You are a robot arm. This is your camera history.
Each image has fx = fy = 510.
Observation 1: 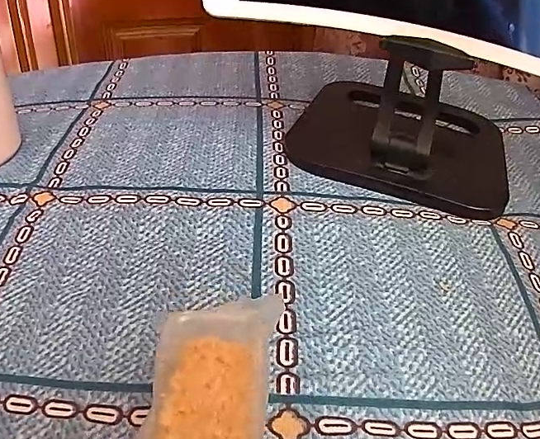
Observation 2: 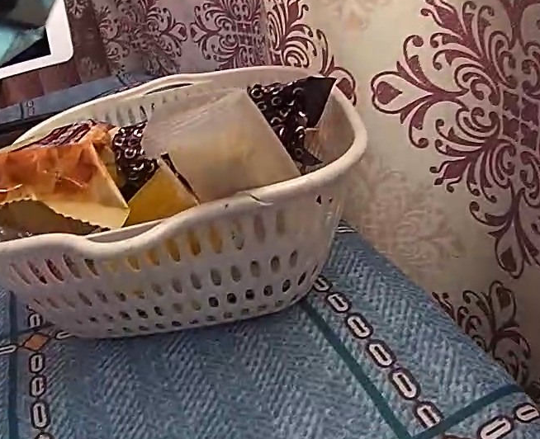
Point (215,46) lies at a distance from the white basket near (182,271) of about 34.1 centimeters.
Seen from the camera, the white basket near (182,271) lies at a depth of 16.5 centimeters.
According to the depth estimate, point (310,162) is 21.1 centimeters from the camera.
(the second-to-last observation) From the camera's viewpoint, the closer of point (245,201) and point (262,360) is point (262,360).
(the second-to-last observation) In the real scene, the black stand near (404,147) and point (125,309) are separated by 17.4 centimeters, point to point.
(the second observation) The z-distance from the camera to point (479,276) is 24.8 centimeters.
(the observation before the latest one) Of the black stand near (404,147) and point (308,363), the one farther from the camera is the black stand near (404,147).
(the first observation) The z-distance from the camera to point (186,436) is 11.0 centimeters.
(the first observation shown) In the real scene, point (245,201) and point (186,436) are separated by 15.9 centimeters, point to point.
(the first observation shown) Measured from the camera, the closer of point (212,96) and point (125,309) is point (125,309).
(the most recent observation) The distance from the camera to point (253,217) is 15.4 centimeters.
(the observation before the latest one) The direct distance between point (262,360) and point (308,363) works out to 5.1 centimeters.
